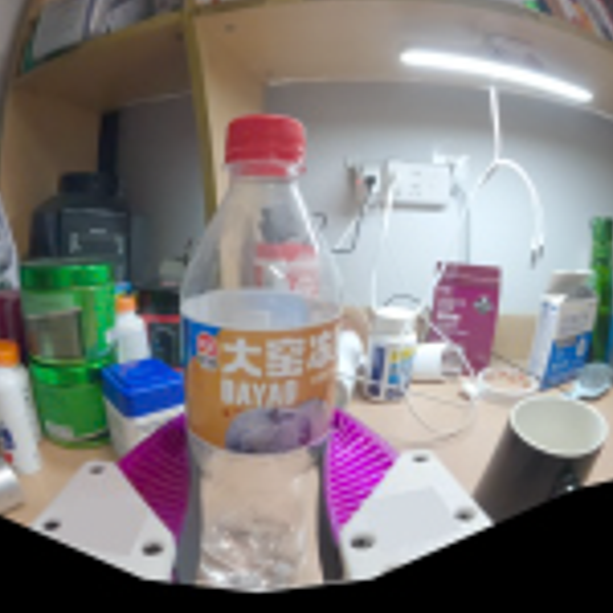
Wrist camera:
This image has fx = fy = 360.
the green canister at (71, 349) range from camera (metres) ... 0.259
depth separation the spot at pixel (263, 341) to the spot at pixel (55, 104) (metres) ... 0.386
far object the spot at pixel (153, 292) vs the spot at pixel (382, 153) ... spot at pixel (382, 153)
real distance the spot at pixel (55, 104) to the green canister at (71, 349) (metres) ... 0.553
nearest to cam (the spot at pixel (55, 255)|the spot at pixel (218, 496)) ... spot at pixel (218, 496)
the spot at pixel (198, 194) camera depth (metres) ... 0.722
